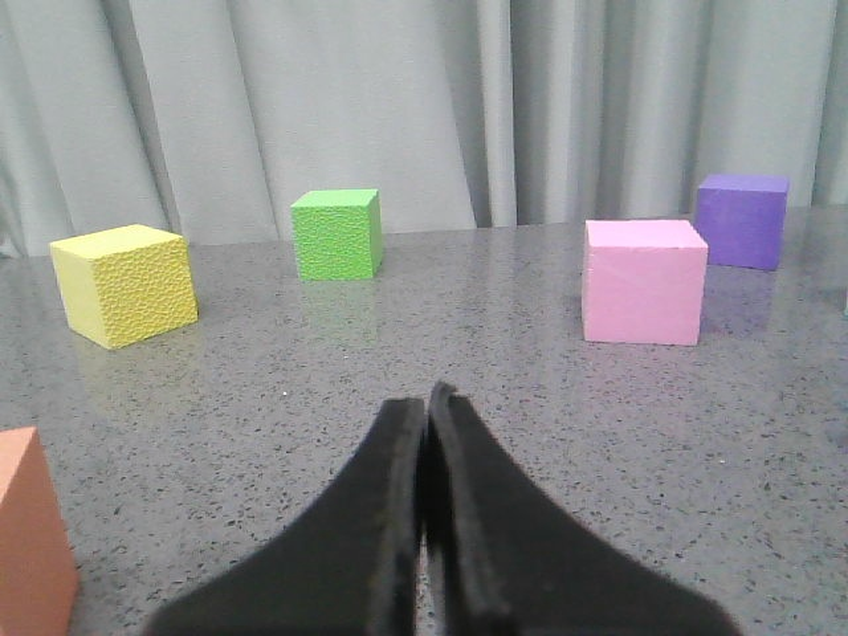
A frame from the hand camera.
- Give me the width of the yellow cube, please.
- 82 millimetres
- From the camera, how far is the yellow cube?
- 399 millimetres
